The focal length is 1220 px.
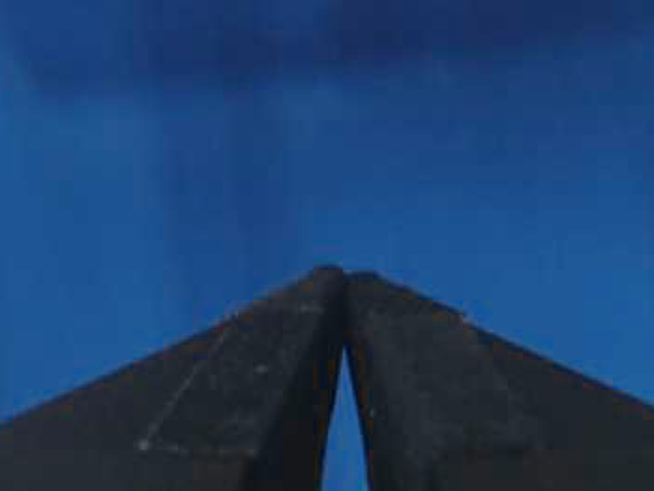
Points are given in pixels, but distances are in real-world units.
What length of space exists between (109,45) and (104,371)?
82 millimetres

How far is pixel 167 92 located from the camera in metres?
0.31

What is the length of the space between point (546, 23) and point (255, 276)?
0.10 meters

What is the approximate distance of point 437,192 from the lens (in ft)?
0.99

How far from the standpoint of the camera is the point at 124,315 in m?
0.31

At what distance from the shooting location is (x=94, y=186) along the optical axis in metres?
0.31

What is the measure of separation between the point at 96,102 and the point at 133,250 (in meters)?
0.04

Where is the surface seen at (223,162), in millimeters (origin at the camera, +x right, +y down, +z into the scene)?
(-26, -21, 307)

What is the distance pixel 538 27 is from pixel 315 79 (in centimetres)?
5.7

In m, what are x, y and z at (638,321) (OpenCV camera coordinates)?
(0.077, 0.019, 0.299)

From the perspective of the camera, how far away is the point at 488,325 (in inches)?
11.85

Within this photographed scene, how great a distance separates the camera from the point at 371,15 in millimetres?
306

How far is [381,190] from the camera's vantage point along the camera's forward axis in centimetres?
30.4

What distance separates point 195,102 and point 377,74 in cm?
4.6

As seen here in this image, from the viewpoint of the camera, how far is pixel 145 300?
306 millimetres

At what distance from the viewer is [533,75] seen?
30.3 centimetres

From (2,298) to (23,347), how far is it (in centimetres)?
1.3

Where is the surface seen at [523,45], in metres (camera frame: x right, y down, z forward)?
(0.049, -0.050, 0.303)
